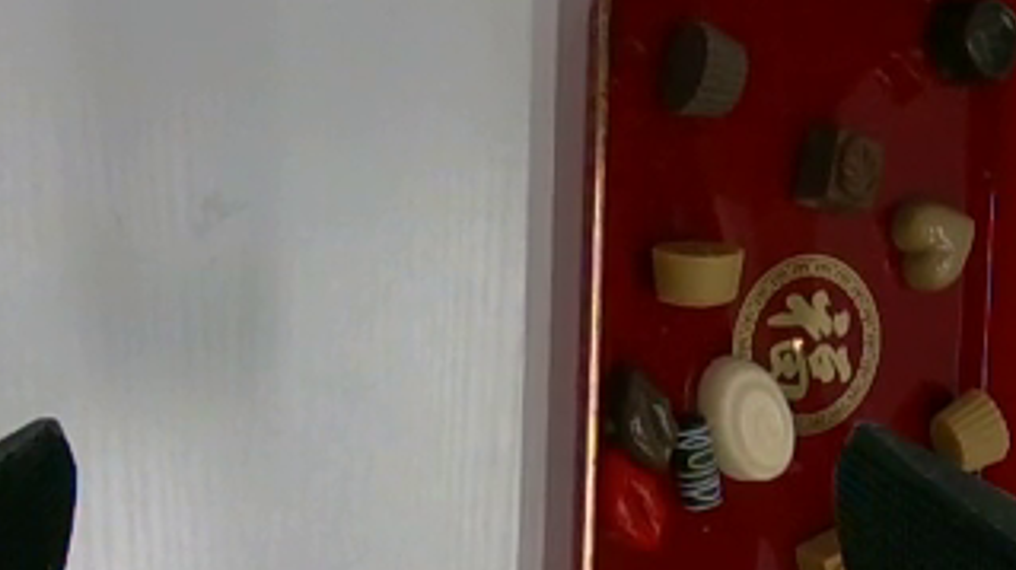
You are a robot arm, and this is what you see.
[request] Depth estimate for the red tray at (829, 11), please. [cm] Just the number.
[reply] 37.4
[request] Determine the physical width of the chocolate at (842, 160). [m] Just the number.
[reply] 0.026
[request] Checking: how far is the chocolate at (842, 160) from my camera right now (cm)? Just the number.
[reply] 36.4
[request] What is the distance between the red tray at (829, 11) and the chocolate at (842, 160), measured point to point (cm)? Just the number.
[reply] 4.7
